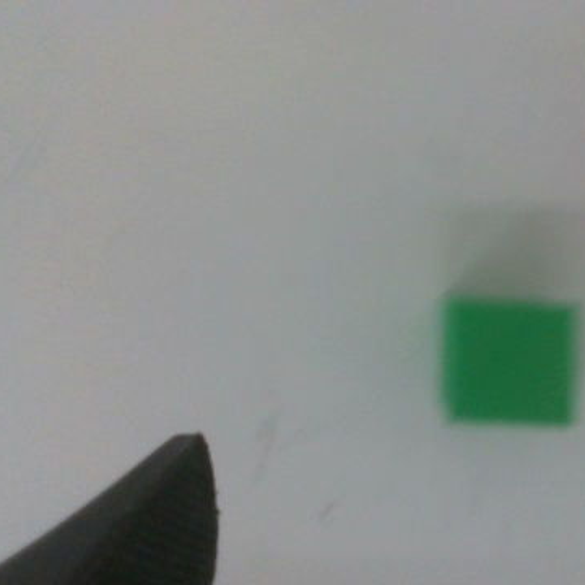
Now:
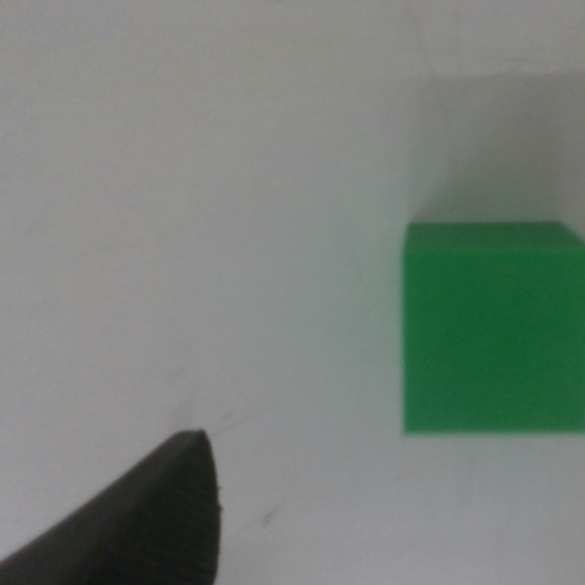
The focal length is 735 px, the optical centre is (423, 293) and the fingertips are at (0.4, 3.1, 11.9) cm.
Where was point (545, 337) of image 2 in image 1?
[545, 356]
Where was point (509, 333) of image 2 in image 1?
[520, 353]
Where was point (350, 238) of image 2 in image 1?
[401, 303]
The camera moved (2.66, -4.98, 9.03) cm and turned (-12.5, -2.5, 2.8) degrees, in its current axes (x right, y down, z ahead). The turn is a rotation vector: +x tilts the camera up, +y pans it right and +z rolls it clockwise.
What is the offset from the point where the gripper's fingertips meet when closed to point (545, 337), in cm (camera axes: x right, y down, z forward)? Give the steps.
Match in image 1: (545, 356)
Lens distortion: small
With the camera's turn undone = (545, 356) rotated by (12.5, 2.5, -2.8) degrees = (578, 188)
Parallax in y = 188 − 337 = -149 px
Pixels from centre = 188 − 293 = -105 px
Depth = (focal length × move down − pixels from centre × move ahead) / parallax = (735 × (-4.98) − (-105) × 9.03) / (-149) = (-3660.3 − (-948.15)) / (-149) = -2712.15 / (-149) = 18.2 cm
Right of the camera = (x − centre x) × depth / focal length = (545 − 423) × 18.2 / 735 = 3.0 cm
Down from the camera = (y − centre y) × depth / focal length = (337 − 293) × 18.2 / 735 = 1.1 cm
Offset = (right, down, depth) − fingertips = (3.0, 1.1, 18.2) − (0.4, 3.1, 11.9) = (2.6, -2.0, 6.3) cm
Would closing now pinch that exact spot? no
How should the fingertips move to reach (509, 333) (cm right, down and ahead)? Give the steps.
Match in image 1: (520, 353)
Lens distortion: small
With the camera's turn undone = (520, 353) rotated by (12.5, 2.5, -2.8) degrees = (553, 186)
Parallax in y = 186 − 333 = -147 px
Pixels from centre = 186 − 293 = -107 px
Depth = (focal length × move down − pixels from centre × move ahead) / parallax = (735 × (-4.98) − (-107) × 9.03) / (-147) = (-3660.3 − (-966.21)) / (-147) = -2694.09 / (-147) = 18.3 cm
Right of the camera = (x − centre x) × depth / focal length = (509 − 423) × 18.3 / 735 = 2.1 cm
Down from the camera = (y − centre y) × depth / focal length = (333 − 293) × 18.3 / 735 = 1.0 cm
Offset = (right, down, depth) − fingertips = (2.1, 1.0, 18.3) − (0.4, 3.1, 11.9) = (1.7, -2.1, 6.4) cm
Would closing now pinch that exact spot? no
